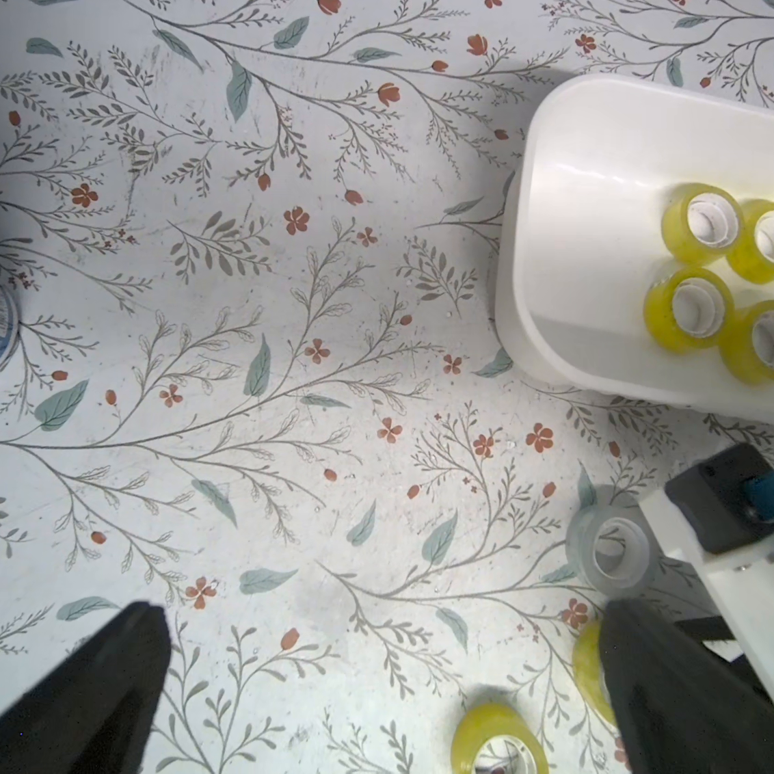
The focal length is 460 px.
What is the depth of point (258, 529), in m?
0.263
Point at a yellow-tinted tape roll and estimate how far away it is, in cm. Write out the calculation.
Position in the image: (764, 336)
Edge pixels: (761, 302), (769, 380)
Span in pixels = √((769 - 761)² + (380 - 302)²) = 78 px
True span ≈ 4.7 cm
Distance from the camera = focal length · true span / span in pixels = 460 · 4.7 / 78 = 27.7 cm
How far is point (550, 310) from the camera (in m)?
0.297
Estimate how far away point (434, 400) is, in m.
0.284
